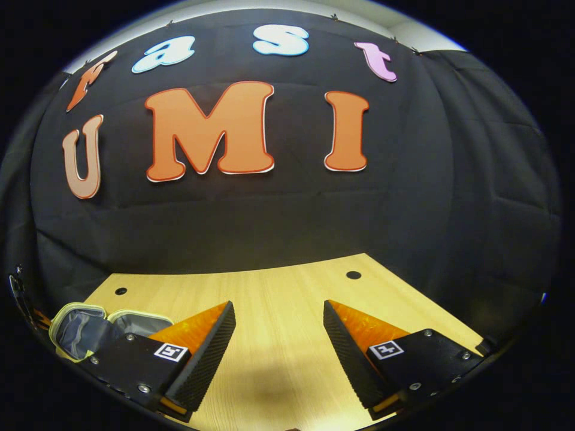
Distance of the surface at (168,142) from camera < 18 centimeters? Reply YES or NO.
NO
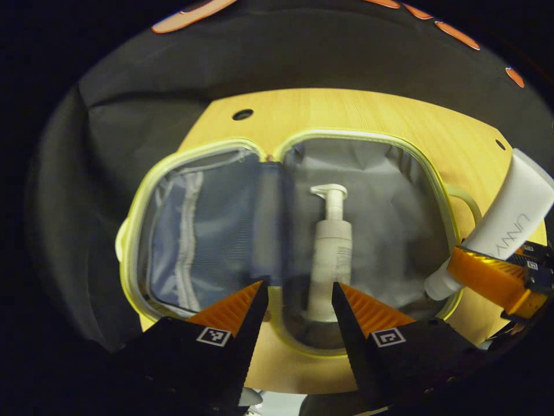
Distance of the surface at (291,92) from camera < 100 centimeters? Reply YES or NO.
YES
